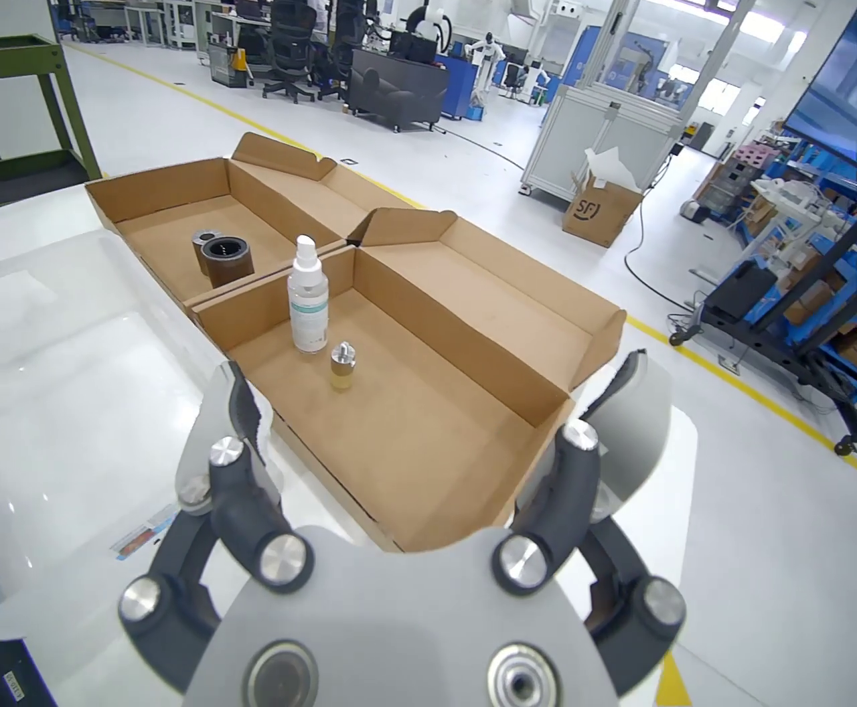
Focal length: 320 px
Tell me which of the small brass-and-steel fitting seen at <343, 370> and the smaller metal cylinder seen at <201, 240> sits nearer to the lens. The small brass-and-steel fitting.
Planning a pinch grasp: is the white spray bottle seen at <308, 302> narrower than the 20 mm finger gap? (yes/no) No.
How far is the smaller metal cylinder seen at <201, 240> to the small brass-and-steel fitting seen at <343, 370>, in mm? Approx. 262 mm.
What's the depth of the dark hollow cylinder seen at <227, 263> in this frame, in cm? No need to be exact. Approx. 36 cm.
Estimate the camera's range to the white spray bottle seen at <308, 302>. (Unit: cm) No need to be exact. Approx. 32 cm.
